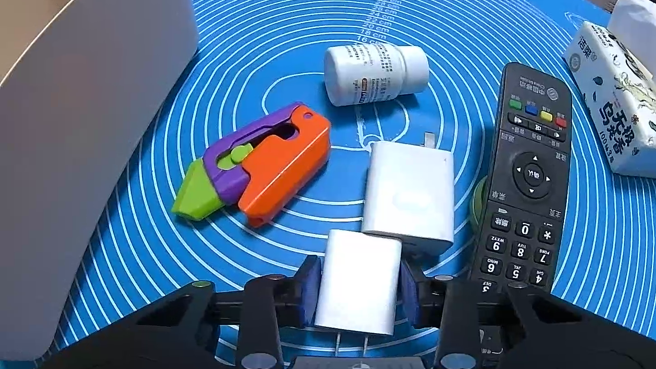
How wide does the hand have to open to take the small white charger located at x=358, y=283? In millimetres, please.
around 30 mm
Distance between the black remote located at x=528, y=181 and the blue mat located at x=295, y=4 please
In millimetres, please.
around 240 mm
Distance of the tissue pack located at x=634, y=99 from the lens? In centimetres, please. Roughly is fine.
around 19 cm
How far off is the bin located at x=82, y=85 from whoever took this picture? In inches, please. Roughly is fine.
around 5 in
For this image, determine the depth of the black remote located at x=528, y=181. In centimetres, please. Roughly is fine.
around 16 cm
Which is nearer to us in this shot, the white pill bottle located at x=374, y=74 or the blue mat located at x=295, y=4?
the white pill bottle
